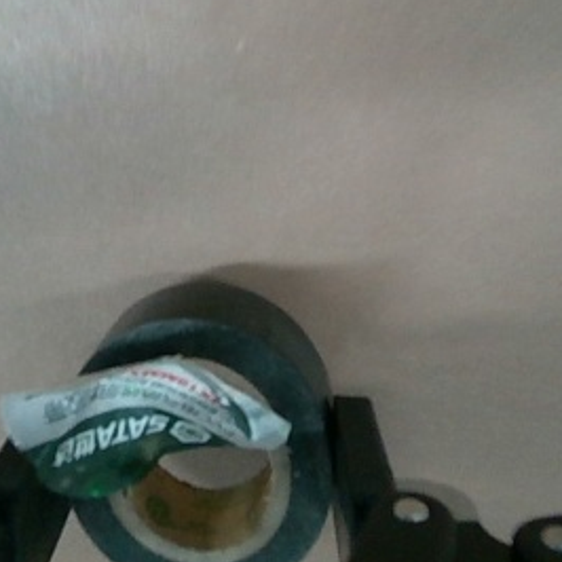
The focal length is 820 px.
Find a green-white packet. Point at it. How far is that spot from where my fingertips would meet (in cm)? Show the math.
Where the fingertips would meet: at (200, 475), depth ~ 16.4 cm
Green-white packet: at (129, 429), depth ~ 12.5 cm
Ahead = object depth - fingertip depth = 12.5 - 16.4 = -3.9 cm
Right of the fingertips ~ -0.8 cm
Down from the fingertips ~ -2.2 cm
Total distance = sqrt(ahead**2 + right**2 + down**2) = sqrt((-3.9)**2 + (-0.8)**2 + (-2.2)**2) = 4.5 cm
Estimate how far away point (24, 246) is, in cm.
17.3
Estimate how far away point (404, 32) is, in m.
0.153
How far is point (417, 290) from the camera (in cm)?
16.3
